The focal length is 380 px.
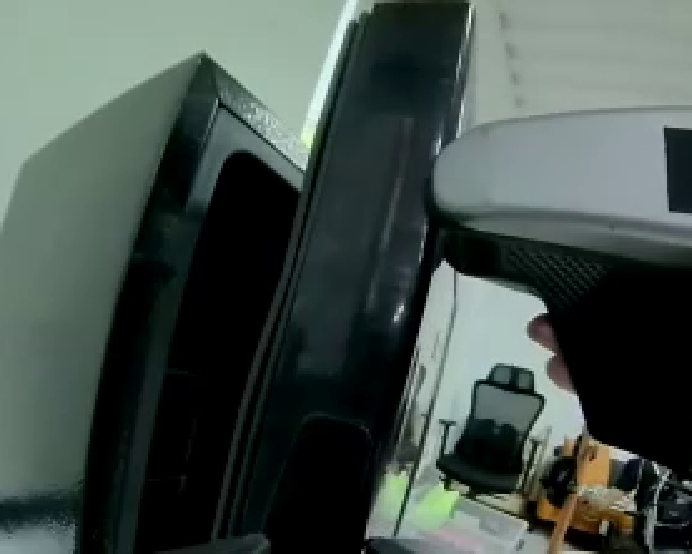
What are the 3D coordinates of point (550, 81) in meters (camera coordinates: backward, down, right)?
(-2.284, -1.307, 1.321)

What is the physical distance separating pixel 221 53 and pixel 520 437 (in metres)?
2.630

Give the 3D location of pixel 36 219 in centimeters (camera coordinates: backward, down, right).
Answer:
(-25.5, -5.7, -24.7)

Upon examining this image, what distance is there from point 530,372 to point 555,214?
278.5 centimetres

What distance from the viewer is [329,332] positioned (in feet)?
0.342

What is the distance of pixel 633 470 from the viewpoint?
2.379 metres

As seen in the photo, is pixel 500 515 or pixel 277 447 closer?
pixel 277 447

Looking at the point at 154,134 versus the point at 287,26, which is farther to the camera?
the point at 287,26

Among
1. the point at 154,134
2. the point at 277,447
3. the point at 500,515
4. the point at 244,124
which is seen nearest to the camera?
the point at 277,447

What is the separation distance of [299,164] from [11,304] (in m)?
0.258

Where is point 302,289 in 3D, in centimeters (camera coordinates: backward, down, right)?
(-10.8, 0.3, -1.2)

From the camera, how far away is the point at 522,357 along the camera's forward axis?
9.996 feet

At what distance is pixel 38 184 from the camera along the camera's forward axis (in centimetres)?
27.7

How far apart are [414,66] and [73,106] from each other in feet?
2.359

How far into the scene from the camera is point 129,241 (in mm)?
158

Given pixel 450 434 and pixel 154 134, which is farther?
pixel 450 434

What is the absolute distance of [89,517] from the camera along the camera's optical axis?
5.34 inches

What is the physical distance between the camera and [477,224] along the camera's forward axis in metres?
0.099

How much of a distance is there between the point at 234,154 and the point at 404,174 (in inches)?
5.15

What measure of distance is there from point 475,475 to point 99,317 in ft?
7.867

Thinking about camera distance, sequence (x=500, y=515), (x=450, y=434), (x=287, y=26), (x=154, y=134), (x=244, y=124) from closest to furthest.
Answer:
(x=154, y=134) → (x=244, y=124) → (x=287, y=26) → (x=500, y=515) → (x=450, y=434)

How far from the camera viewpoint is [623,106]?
2.195 meters

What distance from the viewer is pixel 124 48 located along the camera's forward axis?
63.9 cm
